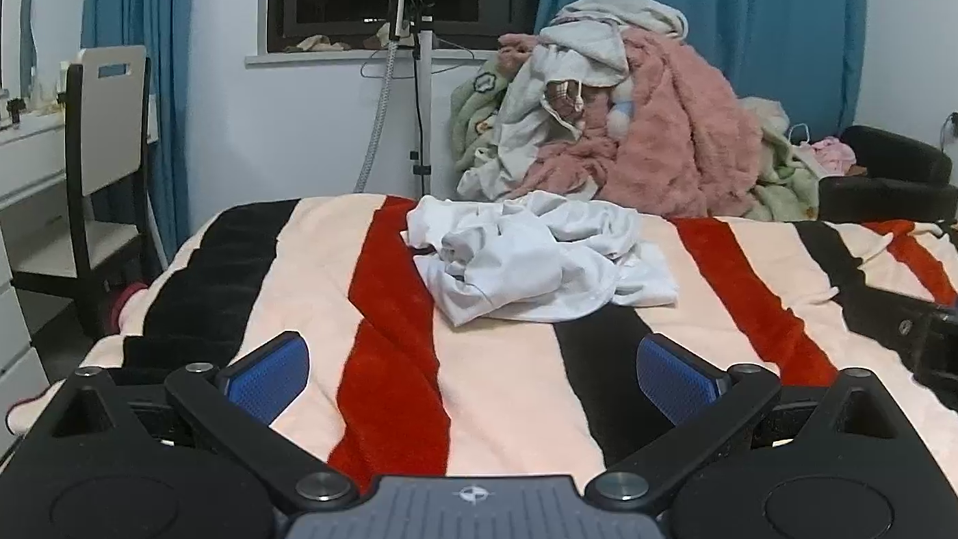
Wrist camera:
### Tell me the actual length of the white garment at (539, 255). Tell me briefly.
28.0 centimeters.

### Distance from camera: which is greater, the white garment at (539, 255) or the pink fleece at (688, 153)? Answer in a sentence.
The pink fleece is the farther one.

